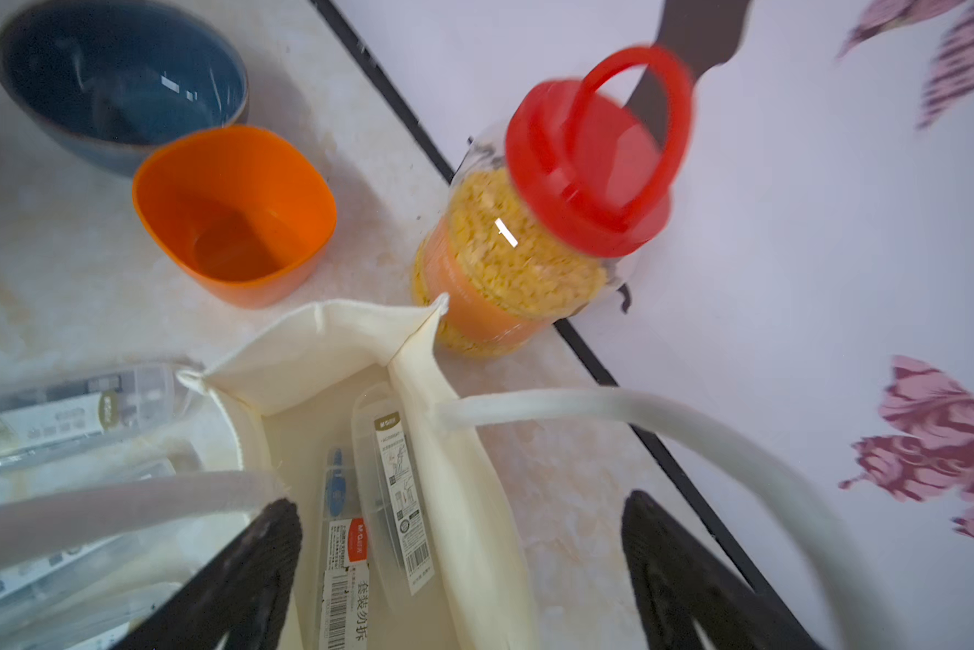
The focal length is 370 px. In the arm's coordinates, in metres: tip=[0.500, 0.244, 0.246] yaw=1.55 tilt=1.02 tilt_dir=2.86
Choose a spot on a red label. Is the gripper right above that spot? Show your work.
Red label: at (355, 538)
Where the gripper would land: (350, 521)
Error right in the image ≈ 0.005 m
Error up in the image ≈ -0.009 m
Image right, in the arm's axes = (cos(yaw), sin(yaw)) = (cos(1.55), sin(1.55)) = (0.021, 1.000)
Image up, in the arm's axes = (-sin(yaw), cos(yaw)) = (-1.000, 0.021)
Move = error right × image right + error up × image up = 0.005 × (0.021, 1.000) + (-0.009) × (-1.000, 0.021) = (0.009, 0.005) m
Goal = tip + move = (0.500, 0.244) + (0.009, 0.005) = (0.509, 0.249) m
Distance to move = √(0.009² + 0.005²) = 0.010 m
Lined up (within 0.02 m)? 0.010 < 0.02, so yes
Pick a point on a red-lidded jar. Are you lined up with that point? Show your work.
Red-lidded jar: at (559, 201)
Where the gripper would land: (350, 521)
Error right in the image ≈ 0.058 m
Error up in the image ≈ 0.136 m
Image right, in the arm's axes = (cos(yaw), sin(yaw)) = (cos(1.55), sin(1.55)) = (0.021, 1.000)
Image up, in the arm's axes = (-sin(yaw), cos(yaw)) = (-1.000, 0.021)
Move = error right × image right + error up × image up = 0.058 × (0.021, 1.000) + 0.136 × (-1.000, 0.021) = (-0.135, 0.061) m
Goal = tip + move = (0.500, 0.244) + (-0.135, 0.061) = (0.365, 0.305) m
Distance to move = √((-0.135)² + 0.061²) = 0.148 m
Lined up (within 0.02 m)? 0.148 ≥ 0.02, so no
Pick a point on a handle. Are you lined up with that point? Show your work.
Handle: at (647, 198)
Where the gripper would land: (350, 521)
Error right in the image ≈ 0.096 m
Error up in the image ≈ 0.135 m
Image right, in the arm's axes = (cos(yaw), sin(yaw)) = (cos(1.55), sin(1.55)) = (0.021, 1.000)
Image up, in the arm's axes = (-sin(yaw), cos(yaw)) = (-1.000, 0.021)
Move = error right × image right + error up × image up = 0.096 × (0.021, 1.000) + 0.135 × (-1.000, 0.021) = (-0.133, 0.099) m
Goal = tip + move = (0.500, 0.244) + (-0.133, 0.099) = (0.367, 0.343) m
Distance to move = √((-0.133)² + 0.099²) = 0.166 m
Lined up (within 0.02 m)? 0.166 ≥ 0.02, so no
